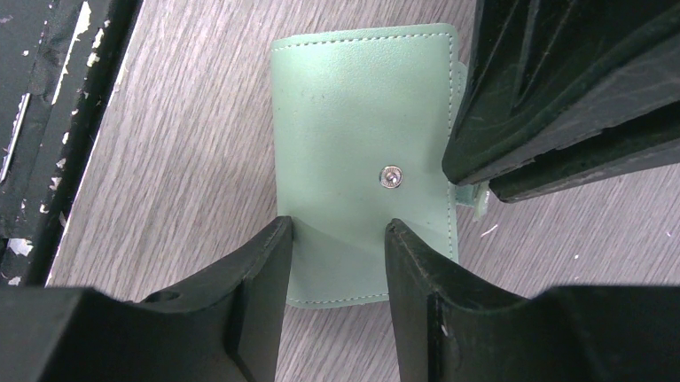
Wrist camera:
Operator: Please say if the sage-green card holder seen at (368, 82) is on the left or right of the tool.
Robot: right
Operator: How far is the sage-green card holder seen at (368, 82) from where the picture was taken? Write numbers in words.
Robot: five inches
